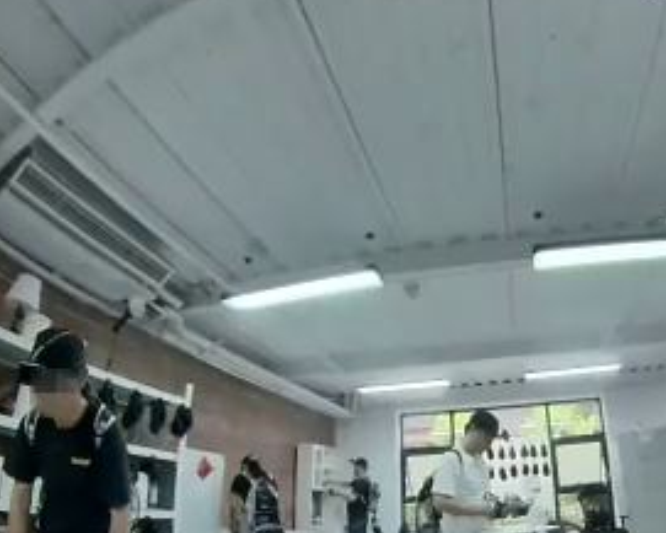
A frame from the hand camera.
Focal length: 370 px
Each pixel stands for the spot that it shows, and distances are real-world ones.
The spot at (519, 175) and the spot at (141, 394) sit about 10 ft from each other.
From where the picture was taken, the spot at (546, 401) is about 16 ft away.
Measured from the camera, the spot at (242, 404) is 15 ft away.
The camera sees the spot at (141, 394) at a depth of 9 ft.
